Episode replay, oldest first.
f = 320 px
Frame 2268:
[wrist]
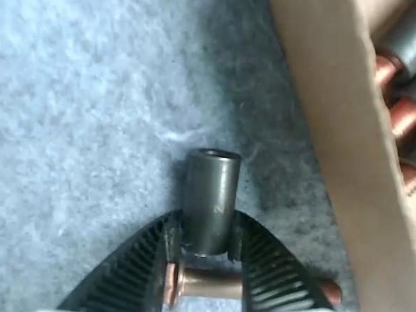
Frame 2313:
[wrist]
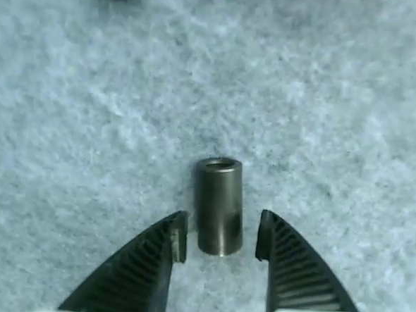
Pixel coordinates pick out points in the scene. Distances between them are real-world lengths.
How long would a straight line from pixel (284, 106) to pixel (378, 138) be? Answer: 0.039 m
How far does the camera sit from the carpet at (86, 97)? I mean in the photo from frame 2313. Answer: 0.121 m
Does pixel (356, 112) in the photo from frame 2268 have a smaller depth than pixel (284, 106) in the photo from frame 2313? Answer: yes
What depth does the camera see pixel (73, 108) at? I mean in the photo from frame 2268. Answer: 0.109 m
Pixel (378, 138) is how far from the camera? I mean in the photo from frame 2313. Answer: 0.123 m
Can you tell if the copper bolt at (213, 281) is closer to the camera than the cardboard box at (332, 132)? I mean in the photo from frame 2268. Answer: no
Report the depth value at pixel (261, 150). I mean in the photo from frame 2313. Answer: 0.124 m
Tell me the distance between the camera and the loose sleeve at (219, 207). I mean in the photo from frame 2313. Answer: 0.108 m
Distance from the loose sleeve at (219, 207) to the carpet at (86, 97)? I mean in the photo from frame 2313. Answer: 0.065 m
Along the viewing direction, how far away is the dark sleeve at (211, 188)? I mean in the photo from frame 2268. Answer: 0.102 m
